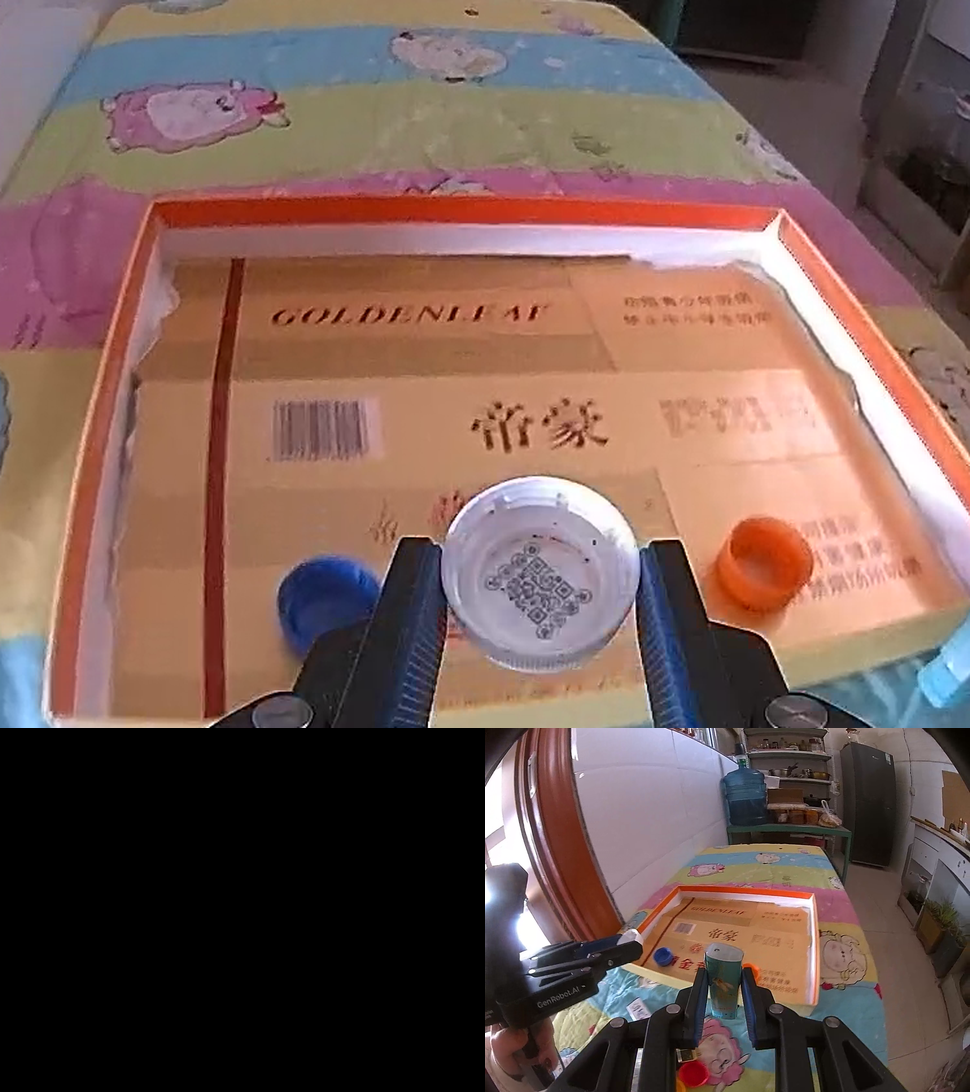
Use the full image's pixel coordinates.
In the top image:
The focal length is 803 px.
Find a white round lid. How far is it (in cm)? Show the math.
Location: (539, 590)
Opposite edges: (498, 485), (585, 659)
Span in the image = √((585 − 498)² + (659 − 485)²) = 195 px
Physical span ≈ 3.1 cm
Distance from the camera = focal length × physical span / span in the image = 803 × 3.1 / 195 = 12.8 cm
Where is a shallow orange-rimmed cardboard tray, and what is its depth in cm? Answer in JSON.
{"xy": [103, 505], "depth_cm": 21.3}
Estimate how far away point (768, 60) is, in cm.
236.6
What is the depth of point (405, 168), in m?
0.42
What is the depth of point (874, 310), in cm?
39.6
